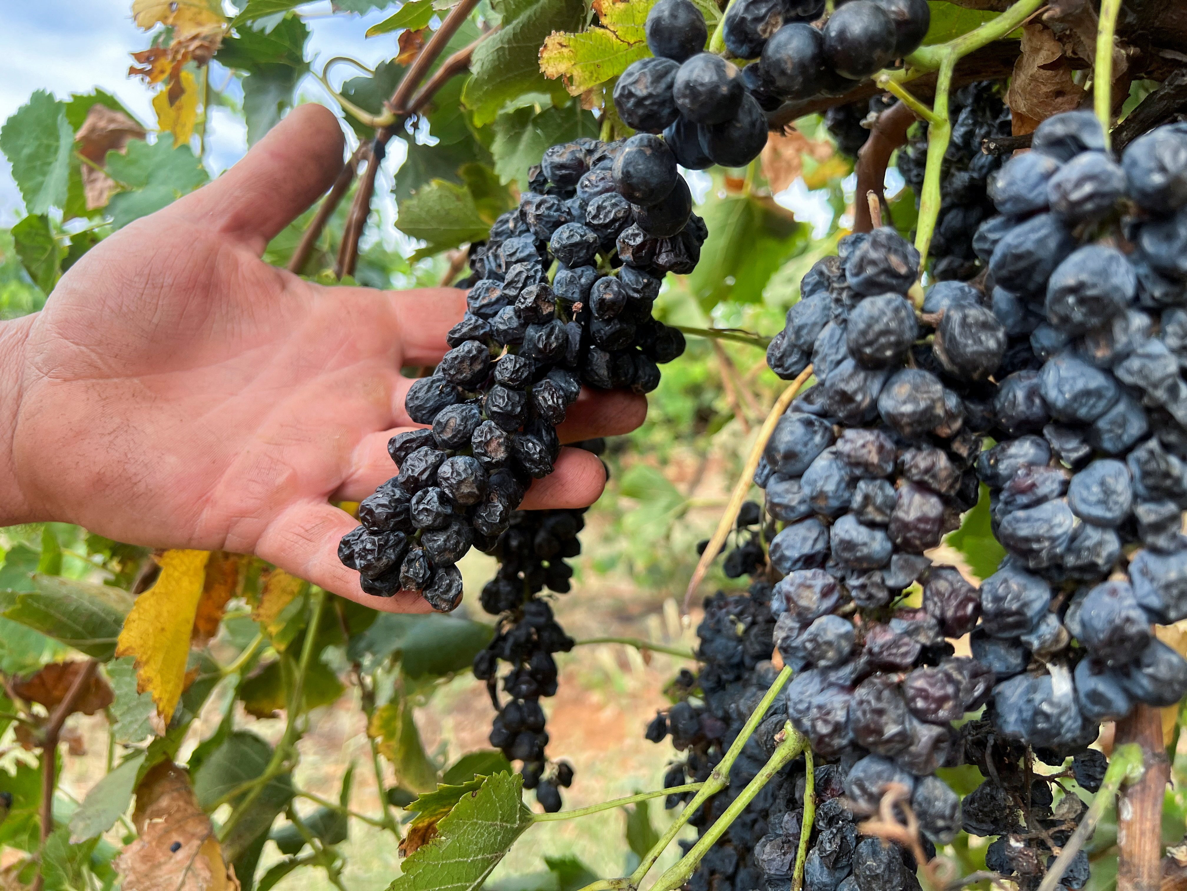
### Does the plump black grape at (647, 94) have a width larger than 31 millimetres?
no

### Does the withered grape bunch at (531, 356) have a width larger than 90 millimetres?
no

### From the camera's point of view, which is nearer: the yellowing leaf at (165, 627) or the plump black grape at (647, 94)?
plump black grape

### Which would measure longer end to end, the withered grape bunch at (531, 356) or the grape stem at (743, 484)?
withered grape bunch

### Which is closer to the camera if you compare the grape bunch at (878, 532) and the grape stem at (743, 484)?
grape bunch

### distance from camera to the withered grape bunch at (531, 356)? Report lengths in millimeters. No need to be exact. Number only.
362

